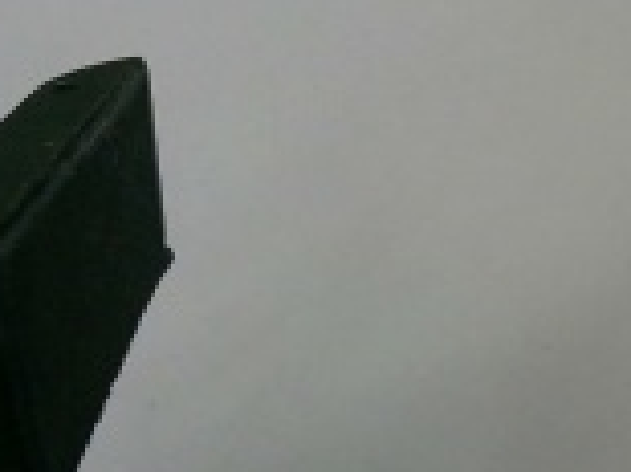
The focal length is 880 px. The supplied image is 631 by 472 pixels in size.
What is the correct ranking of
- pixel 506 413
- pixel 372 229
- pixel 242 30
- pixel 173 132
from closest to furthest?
1. pixel 506 413
2. pixel 372 229
3. pixel 173 132
4. pixel 242 30

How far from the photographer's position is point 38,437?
0.268 ft

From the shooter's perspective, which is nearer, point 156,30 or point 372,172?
point 372,172

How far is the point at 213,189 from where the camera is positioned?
8.60 inches

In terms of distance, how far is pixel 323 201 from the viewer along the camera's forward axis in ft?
0.69

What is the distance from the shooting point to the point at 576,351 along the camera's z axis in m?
0.18

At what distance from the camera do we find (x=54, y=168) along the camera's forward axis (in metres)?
0.08

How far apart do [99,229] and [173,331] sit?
10.4 centimetres

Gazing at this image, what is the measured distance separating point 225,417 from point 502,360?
0.06 metres

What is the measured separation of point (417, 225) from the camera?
203mm

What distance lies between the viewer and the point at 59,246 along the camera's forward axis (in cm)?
8.4

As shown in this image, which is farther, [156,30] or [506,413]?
[156,30]

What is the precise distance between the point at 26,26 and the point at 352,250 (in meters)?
0.13

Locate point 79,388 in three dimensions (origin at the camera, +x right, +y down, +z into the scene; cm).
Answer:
(-2.3, 1.4, 8.9)

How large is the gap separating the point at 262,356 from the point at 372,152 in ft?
0.20

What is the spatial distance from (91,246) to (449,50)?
16.9 centimetres

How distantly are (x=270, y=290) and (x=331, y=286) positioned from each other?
13 millimetres

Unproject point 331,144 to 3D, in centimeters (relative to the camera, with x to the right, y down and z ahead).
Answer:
(0.5, -2.3, 22.3)

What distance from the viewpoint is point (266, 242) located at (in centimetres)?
20.6

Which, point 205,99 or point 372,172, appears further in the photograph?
point 205,99

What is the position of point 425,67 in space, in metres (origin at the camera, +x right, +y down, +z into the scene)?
(0.030, -0.046, 0.236)

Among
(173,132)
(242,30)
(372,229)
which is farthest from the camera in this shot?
(242,30)

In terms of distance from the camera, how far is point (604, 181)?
0.669 feet
